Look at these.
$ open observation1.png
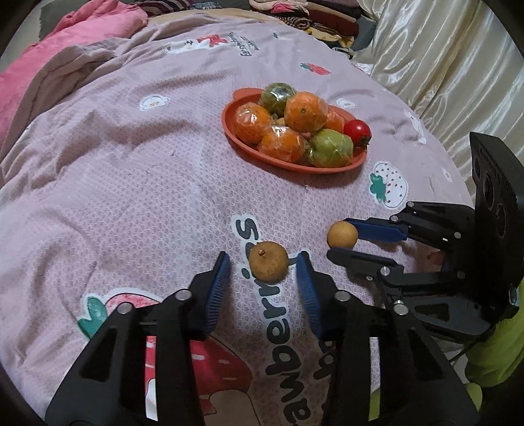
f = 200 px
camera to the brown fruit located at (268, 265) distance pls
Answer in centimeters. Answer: ~12.1 centimetres
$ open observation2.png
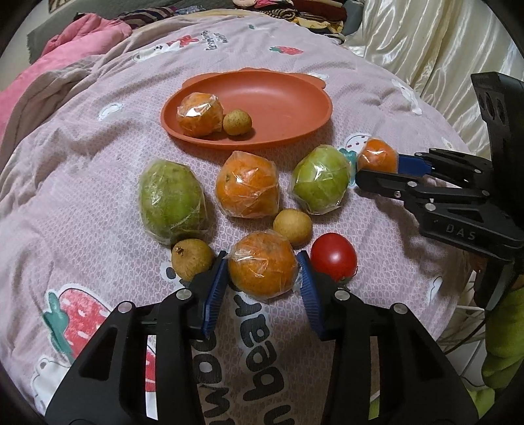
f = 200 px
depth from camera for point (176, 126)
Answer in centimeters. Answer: ~15.6 centimetres
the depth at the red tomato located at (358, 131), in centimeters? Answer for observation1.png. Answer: ~17.6 centimetres
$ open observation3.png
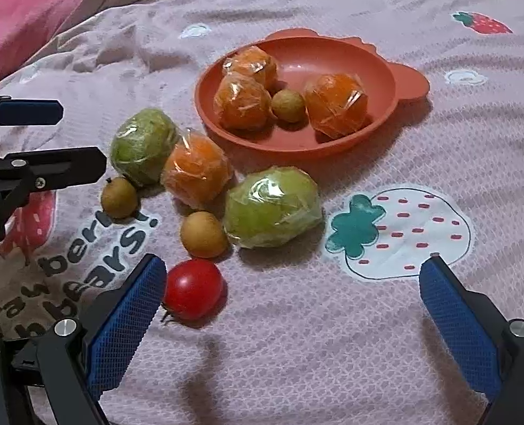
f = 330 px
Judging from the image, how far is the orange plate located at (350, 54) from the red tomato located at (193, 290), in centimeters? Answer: ~20.3 centimetres
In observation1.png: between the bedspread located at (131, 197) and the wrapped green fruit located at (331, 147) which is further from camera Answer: the wrapped green fruit
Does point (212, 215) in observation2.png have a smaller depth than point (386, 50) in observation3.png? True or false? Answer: true
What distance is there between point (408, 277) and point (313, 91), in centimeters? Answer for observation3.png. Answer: ~11.8 centimetres
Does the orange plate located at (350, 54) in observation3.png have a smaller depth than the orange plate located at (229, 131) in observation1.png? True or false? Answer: false
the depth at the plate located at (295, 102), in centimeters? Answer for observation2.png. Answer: ~18.4 centimetres
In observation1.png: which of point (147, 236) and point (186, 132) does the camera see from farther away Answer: point (186, 132)
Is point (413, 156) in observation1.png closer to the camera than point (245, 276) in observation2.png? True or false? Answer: false
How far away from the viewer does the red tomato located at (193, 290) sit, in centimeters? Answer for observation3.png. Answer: ~14.9 centimetres
